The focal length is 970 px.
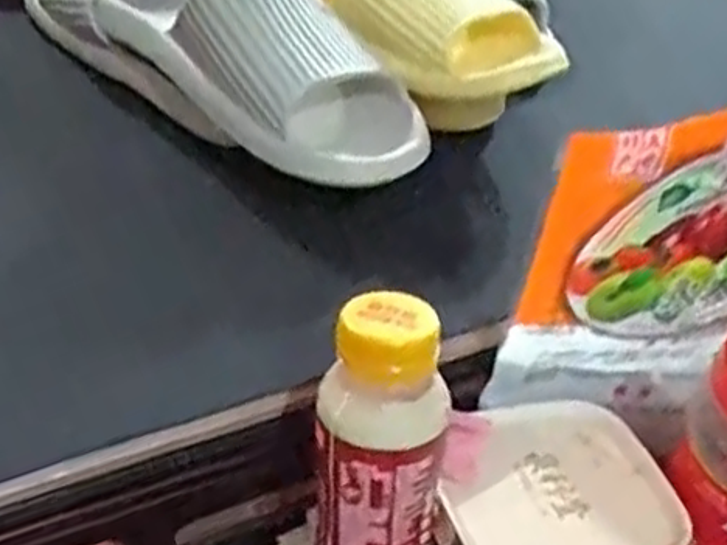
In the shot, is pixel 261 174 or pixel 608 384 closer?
pixel 608 384

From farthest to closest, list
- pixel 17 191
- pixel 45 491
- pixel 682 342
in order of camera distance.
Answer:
pixel 17 191
pixel 682 342
pixel 45 491

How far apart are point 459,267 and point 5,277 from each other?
361 millimetres

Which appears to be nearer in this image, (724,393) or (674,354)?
(724,393)

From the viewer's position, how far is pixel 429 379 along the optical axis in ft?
1.262

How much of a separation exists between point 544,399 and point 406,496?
13.6 cm

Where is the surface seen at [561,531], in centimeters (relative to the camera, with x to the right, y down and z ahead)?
(9.1, 12.0, 44.4)

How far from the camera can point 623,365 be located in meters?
0.512

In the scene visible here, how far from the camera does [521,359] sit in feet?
1.601

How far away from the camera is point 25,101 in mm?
679

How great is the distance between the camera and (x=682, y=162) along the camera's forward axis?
1.399 feet

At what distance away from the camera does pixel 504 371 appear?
19.43 inches

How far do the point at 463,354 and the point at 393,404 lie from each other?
114 mm

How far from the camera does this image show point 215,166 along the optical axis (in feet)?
1.955

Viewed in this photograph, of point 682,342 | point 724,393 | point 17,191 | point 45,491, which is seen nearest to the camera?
point 45,491

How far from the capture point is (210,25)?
0.575 m

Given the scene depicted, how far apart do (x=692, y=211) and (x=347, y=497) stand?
19.9 centimetres

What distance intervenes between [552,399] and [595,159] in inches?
6.06

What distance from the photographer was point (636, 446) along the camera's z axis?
0.501 m

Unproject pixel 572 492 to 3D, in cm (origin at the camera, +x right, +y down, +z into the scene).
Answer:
(10.1, 10.7, 46.6)

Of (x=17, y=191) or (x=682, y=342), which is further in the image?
(x=17, y=191)

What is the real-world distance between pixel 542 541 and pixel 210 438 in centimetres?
15.8

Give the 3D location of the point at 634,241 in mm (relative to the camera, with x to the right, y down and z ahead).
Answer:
(121, -13, 444)
